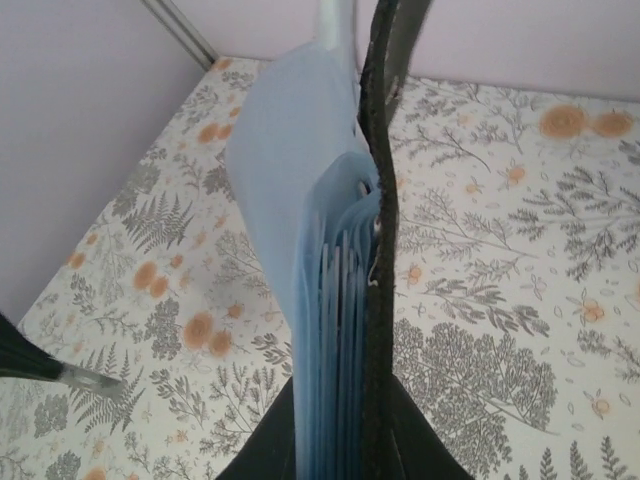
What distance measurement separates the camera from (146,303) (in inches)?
21.98

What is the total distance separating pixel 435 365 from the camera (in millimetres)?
345

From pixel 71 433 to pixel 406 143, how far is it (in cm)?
51.7

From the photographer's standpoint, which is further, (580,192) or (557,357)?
(580,192)

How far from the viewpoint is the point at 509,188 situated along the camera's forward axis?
0.384 meters

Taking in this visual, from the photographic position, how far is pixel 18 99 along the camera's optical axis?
2.076 feet

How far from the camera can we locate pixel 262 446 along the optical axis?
0.062 m

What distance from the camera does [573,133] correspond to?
0.377 metres

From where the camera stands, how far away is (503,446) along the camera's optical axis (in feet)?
0.969

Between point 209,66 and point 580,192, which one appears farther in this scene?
point 209,66

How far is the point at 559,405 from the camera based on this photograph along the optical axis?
0.950ft

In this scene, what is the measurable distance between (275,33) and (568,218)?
47.4cm

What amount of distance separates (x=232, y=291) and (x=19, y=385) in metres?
0.372

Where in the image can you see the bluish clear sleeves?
(308, 230)

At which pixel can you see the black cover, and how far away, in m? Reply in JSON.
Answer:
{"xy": [379, 250], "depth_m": 0.070}

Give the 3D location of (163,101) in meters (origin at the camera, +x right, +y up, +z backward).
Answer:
(-0.277, 0.246, -0.775)

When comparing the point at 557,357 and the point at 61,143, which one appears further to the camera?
the point at 61,143

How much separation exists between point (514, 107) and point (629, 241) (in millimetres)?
176

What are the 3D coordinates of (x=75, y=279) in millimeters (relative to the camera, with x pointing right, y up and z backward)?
(-372, -60, -667)
